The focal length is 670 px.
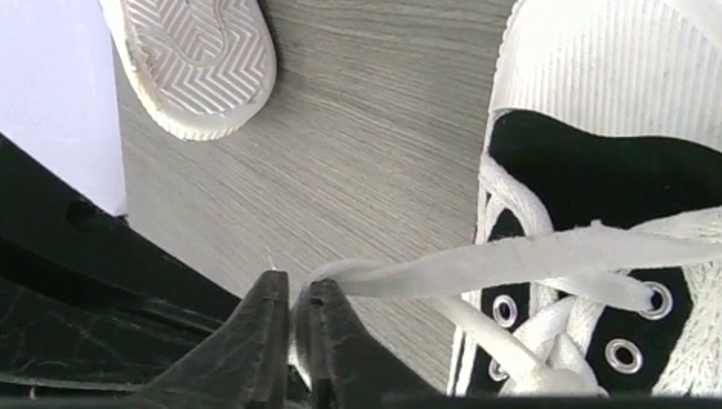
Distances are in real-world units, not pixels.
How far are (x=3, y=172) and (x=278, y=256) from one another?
282 mm

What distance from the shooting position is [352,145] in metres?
0.320

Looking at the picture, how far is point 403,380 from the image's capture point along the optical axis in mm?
86

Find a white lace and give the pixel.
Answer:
(609, 246)

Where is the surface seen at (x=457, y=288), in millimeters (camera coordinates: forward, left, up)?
(140, -20, -17)

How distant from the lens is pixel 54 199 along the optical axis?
0.452 feet

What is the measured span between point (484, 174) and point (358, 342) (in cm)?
10.3

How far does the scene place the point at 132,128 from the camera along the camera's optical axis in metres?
0.608

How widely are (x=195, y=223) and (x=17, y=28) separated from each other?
0.297 meters

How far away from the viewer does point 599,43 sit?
159mm

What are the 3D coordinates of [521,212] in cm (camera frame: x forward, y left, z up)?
(18.0, -4.2, -0.2)

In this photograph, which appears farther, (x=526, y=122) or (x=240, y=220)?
(x=240, y=220)

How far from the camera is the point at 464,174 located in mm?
261

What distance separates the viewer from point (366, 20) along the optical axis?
29.2 centimetres

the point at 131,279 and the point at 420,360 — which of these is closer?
the point at 131,279

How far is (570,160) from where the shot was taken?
171 mm

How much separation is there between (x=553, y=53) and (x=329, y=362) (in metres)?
0.111

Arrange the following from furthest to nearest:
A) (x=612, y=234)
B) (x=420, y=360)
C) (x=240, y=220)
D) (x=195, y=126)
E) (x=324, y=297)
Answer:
(x=240, y=220) → (x=195, y=126) → (x=420, y=360) → (x=612, y=234) → (x=324, y=297)
